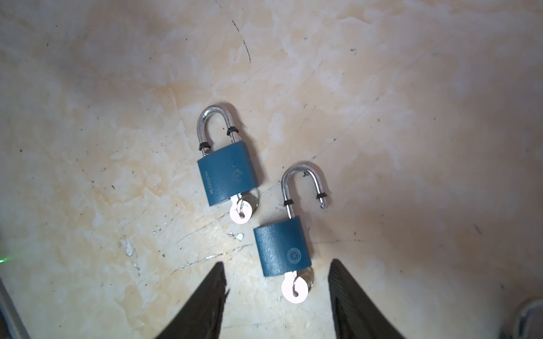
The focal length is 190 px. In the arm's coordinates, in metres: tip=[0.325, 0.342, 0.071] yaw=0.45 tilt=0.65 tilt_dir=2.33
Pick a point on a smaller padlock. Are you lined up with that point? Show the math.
Smaller padlock: at (282, 251)
Spot straight below the gripper: (287, 248)
Error right in the picture: about -0.004 m
Error up in the picture: about -0.001 m
Picture right, in the arm's axes = (cos(yaw), sin(yaw)) = (cos(0.45), sin(0.45)) = (0.900, 0.435)
Picture up, in the arm's axes = (-sin(yaw), cos(yaw)) = (-0.435, 0.900)
Move = error right * picture right + error up * picture up = -0.004 * (0.900, 0.435) + (-0.001) * (-0.435, 0.900) = (-0.003, -0.003) m
New position = tip + move = (0.325, 0.342) + (-0.003, -0.003) = (0.322, 0.339) m
Length of the move = sqrt((-0.003)^2 + (-0.003)^2) = 0.004 m
Lined up (within 0.02 m)? 0.004 < 0.02, so yes
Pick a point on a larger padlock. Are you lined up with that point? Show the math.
Larger padlock: at (228, 176)
Spot straight below the gripper: (287, 248)
Error right in the picture: about -0.046 m
Error up in the picture: about 0.051 m
Picture right, in the arm's axes = (cos(yaw), sin(yaw)) = (cos(0.45), sin(0.45)) = (0.900, 0.435)
Picture up, in the arm's axes = (-sin(yaw), cos(yaw)) = (-0.435, 0.900)
Move = error right * picture right + error up * picture up = -0.046 * (0.900, 0.435) + 0.051 * (-0.435, 0.900) = (-0.064, 0.026) m
New position = tip + move = (0.325, 0.342) + (-0.064, 0.026) = (0.261, 0.368) m
Length of the move = sqrt((-0.064)^2 + 0.026^2) = 0.069 m
Lined up (within 0.02 m)? 0.069 >= 0.02, so no
